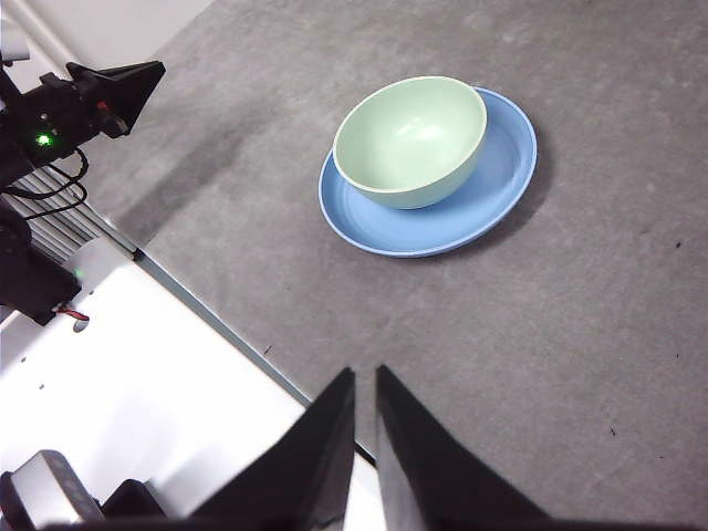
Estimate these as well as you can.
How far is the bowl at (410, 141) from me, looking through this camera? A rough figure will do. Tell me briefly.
48 centimeters, roughly.
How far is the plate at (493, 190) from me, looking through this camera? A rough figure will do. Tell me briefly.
43 centimeters, roughly.
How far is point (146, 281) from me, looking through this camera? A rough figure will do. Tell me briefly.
51 centimeters, roughly.
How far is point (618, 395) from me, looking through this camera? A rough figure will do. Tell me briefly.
32 centimeters, roughly.
